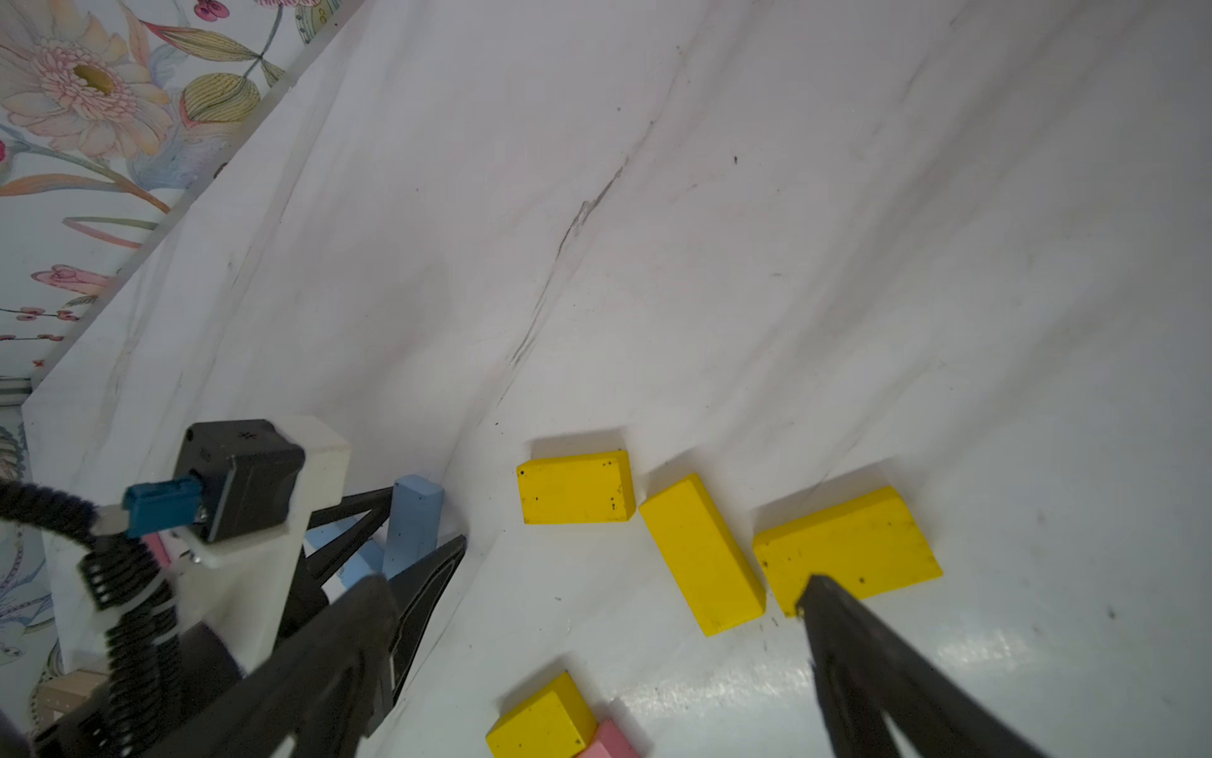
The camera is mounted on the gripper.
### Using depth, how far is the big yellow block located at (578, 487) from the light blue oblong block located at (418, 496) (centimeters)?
It's about 11 cm.

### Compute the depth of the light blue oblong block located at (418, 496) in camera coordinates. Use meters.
I'd estimate 0.26 m.

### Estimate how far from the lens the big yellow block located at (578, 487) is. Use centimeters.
22 cm, roughly.

